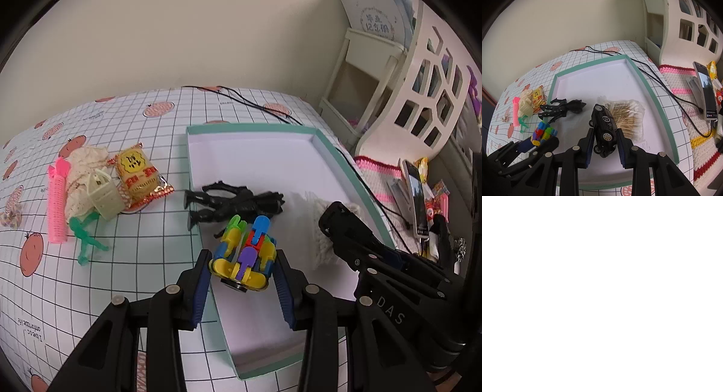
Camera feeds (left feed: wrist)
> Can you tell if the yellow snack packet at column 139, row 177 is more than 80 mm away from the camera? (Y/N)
Y
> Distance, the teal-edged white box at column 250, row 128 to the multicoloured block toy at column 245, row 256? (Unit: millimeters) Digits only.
229
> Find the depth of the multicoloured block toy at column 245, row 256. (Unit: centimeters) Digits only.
9.4
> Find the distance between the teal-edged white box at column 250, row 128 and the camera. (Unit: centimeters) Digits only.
26.9
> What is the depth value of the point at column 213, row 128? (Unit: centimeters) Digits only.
25.0
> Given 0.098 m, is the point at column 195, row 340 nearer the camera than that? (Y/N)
N
